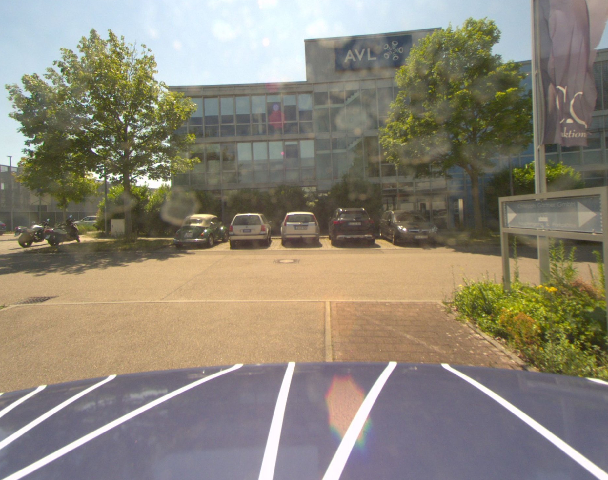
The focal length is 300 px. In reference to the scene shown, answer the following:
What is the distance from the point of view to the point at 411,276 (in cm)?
803

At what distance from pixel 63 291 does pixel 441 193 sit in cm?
2382

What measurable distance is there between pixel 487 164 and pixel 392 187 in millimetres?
10262

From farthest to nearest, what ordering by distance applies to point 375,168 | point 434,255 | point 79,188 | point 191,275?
1. point 375,168
2. point 79,188
3. point 434,255
4. point 191,275

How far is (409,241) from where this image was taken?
12.2 metres

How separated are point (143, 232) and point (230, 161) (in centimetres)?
1039

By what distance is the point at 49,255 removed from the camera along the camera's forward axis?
11.4 m

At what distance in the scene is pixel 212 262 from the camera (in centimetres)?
1007

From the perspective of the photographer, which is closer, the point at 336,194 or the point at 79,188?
the point at 336,194

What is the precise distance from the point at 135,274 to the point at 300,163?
16.1 meters

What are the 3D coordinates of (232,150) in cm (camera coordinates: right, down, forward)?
(-580, -717, 2325)

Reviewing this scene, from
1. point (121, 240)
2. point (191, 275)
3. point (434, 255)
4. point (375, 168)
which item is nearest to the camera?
point (191, 275)

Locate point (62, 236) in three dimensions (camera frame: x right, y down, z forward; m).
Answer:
(-11.47, -0.18, 13.72)

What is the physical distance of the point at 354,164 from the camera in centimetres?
2383

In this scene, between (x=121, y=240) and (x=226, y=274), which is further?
(x=121, y=240)

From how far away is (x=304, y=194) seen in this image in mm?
19303

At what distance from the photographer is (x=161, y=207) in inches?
726

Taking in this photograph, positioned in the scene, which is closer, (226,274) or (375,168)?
(226,274)

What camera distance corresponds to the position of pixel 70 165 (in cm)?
1235

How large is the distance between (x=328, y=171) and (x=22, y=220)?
1255 inches

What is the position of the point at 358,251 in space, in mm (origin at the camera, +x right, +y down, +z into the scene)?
(2148, 419, 12227)

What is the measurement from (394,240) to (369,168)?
41.1 feet

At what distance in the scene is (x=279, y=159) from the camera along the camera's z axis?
73.3 feet
